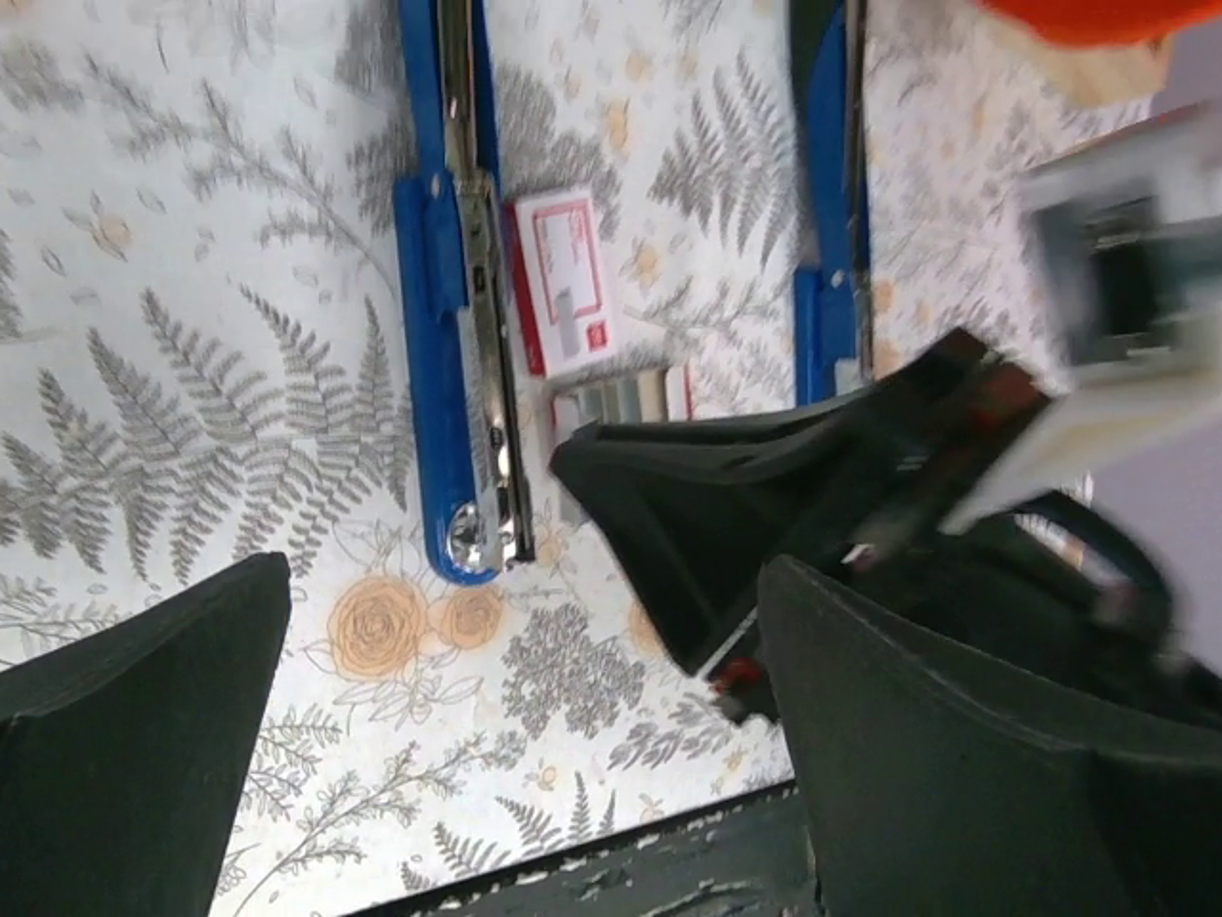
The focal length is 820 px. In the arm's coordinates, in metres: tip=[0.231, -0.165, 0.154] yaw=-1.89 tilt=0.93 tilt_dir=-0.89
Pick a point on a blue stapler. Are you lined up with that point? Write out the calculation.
Blue stapler: pixel (445, 199)
Going straight down, the gripper lands at: (257, 472)
Gap right in the picture ≈ 0.058 m
Gap up in the picture ≈ 0.090 m
Picture right, in the arm's axes = (cos(yaw), sin(yaw)) = (cos(-1.89), sin(-1.89)) = (-0.314, -0.949)
Picture up, in the arm's axes = (-sin(yaw), cos(yaw)) = (0.949, -0.314)
Move = gap right · picture right + gap up · picture up = 0.058 · (-0.314, -0.949) + 0.090 · (0.949, -0.314) = (0.067, -0.083) m
Target = tip + move = (0.231, -0.165) + (0.067, -0.083) = (0.298, -0.248) m
Distance to move = √(0.067² + (-0.083)²) = 0.107 m
Lined up (within 0.02 m)? 0.107 ≥ 0.02, so no
